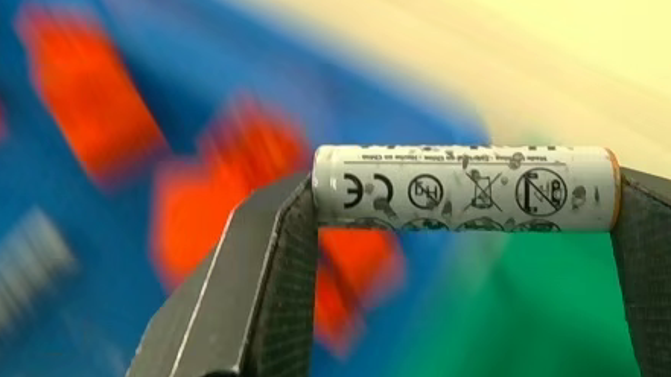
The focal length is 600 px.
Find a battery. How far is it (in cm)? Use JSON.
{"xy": [464, 189], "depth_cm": 9.2}
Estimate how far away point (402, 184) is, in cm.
9.3
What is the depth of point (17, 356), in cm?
19.2
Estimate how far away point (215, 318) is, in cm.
6.3
